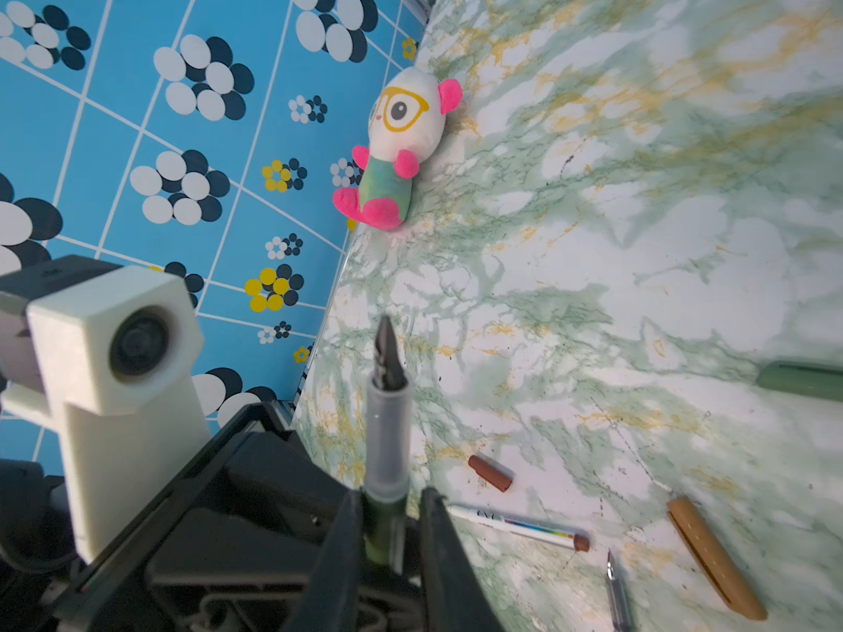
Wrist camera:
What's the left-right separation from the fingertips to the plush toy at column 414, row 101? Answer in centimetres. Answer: 3.6 centimetres right, approximately.
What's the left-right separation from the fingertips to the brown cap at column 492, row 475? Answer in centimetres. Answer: 9.4 centimetres right, approximately.
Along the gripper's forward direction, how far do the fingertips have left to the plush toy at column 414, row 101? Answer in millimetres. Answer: 417 millimetres more.
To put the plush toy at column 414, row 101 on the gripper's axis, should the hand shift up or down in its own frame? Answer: You'd move up.
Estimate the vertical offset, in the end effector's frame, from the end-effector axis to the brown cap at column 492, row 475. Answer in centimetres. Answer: Go 17.7 centimetres down.
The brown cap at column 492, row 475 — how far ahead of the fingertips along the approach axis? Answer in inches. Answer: I'd say 6.0 inches.
